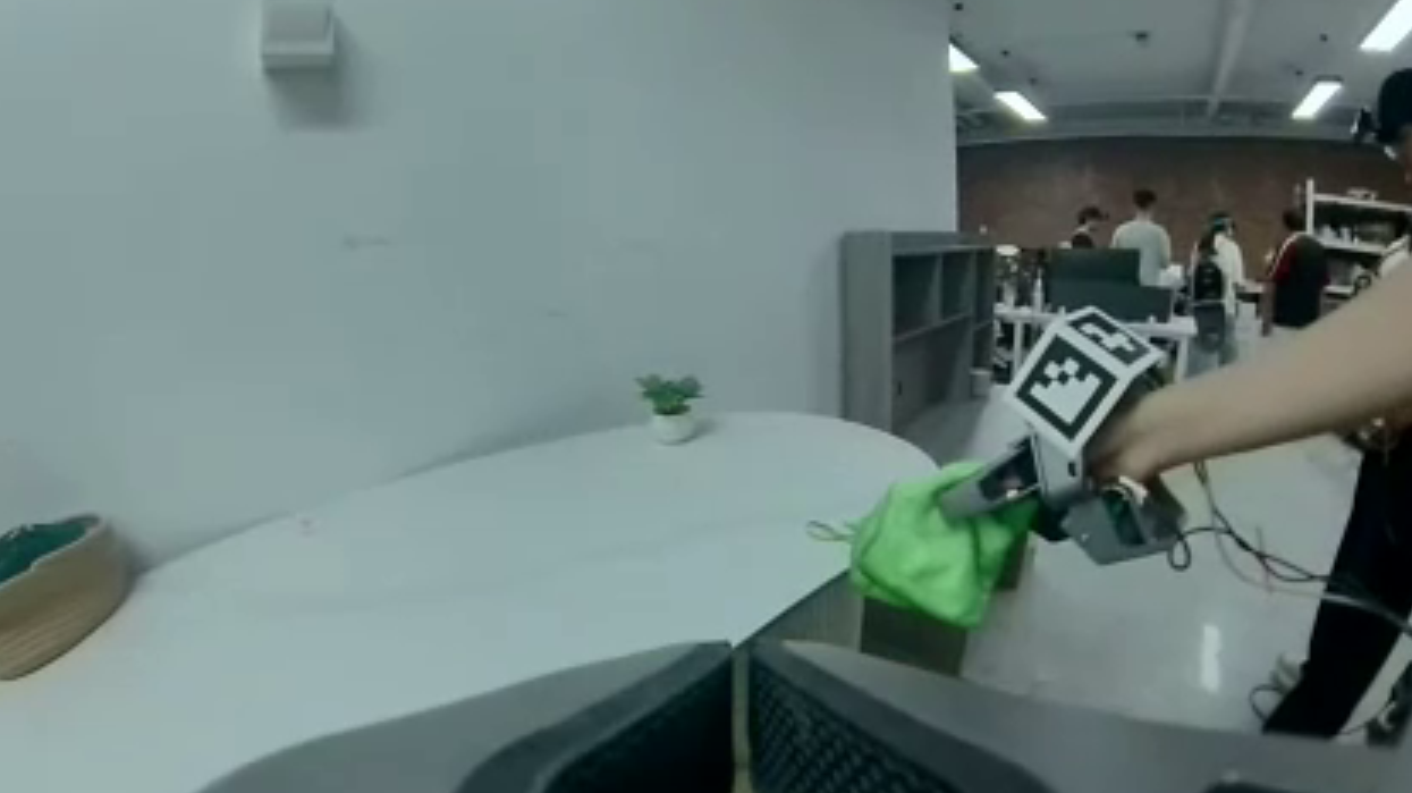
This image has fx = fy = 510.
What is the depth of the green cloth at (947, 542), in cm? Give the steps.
True span ≈ 12.3 cm
Opposite edges: (878, 507), (1002, 571)
Span in the image = √((1002 - 878)² + (571 - 507)²) = 140 px
Depth = focal length × true span / span in the image = 510 × 12.3 / 140 = 44.8 cm
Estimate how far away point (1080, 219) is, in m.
4.175
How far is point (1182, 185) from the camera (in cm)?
363.3
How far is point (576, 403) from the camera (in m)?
0.817
